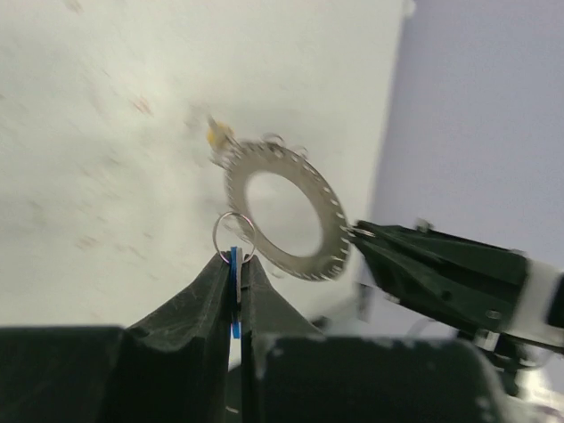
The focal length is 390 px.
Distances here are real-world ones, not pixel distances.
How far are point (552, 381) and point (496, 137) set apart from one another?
1.498 feet

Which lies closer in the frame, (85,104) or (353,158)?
(85,104)

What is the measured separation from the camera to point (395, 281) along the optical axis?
0.314 m

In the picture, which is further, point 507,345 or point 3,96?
point 507,345

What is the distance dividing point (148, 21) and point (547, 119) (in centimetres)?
70.8

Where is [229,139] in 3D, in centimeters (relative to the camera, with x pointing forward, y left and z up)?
(44.9, 6.2, 8.4)

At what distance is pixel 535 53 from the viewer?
72.5 centimetres

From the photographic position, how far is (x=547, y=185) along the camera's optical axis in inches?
28.80

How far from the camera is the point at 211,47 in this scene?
15.72 inches

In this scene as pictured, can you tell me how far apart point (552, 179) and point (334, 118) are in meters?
0.419

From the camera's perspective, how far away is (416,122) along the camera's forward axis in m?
0.855

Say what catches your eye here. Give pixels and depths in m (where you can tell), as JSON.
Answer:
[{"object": "yellow tag", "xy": [216, 136], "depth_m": 0.431}, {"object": "blue-tagged key", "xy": [235, 305]}, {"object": "keyring", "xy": [286, 209]}]

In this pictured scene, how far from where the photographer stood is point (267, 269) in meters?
0.581

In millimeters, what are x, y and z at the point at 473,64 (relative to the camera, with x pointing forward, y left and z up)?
(783, -372, 287)

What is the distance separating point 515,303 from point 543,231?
1.821 feet

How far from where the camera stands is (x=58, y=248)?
12.21 inches

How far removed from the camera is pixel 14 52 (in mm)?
256

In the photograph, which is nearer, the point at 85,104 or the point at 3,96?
the point at 3,96
